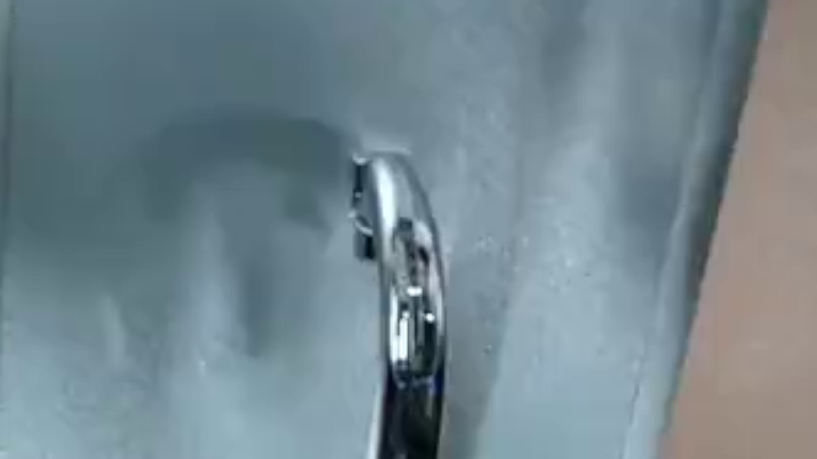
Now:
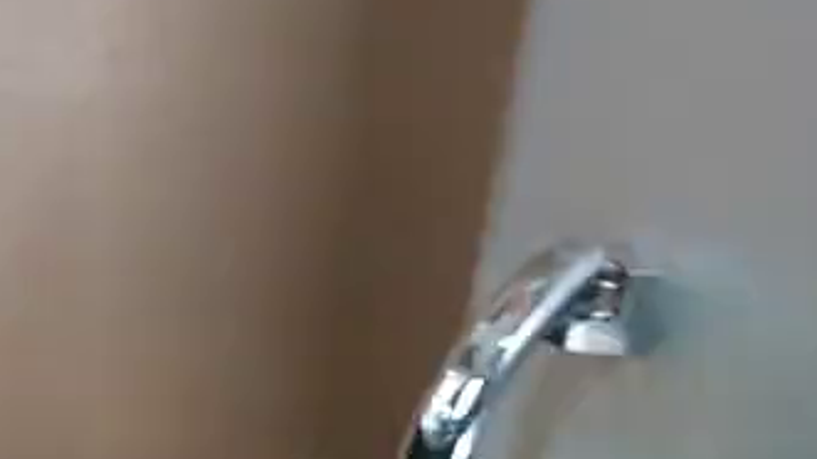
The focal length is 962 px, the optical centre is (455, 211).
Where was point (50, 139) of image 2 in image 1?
out of view
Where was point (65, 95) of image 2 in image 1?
out of view
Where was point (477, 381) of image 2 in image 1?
moved
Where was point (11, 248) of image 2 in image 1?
out of view
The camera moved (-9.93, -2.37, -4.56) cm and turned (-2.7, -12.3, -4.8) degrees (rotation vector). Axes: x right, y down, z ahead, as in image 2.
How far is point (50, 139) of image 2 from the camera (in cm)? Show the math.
Match in image 1: out of view, so can't triangulate
Estimated depth ~ 36.9 cm
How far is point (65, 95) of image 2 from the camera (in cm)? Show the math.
Match in image 1: out of view, so can't triangulate
Estimated depth ~ 36.3 cm
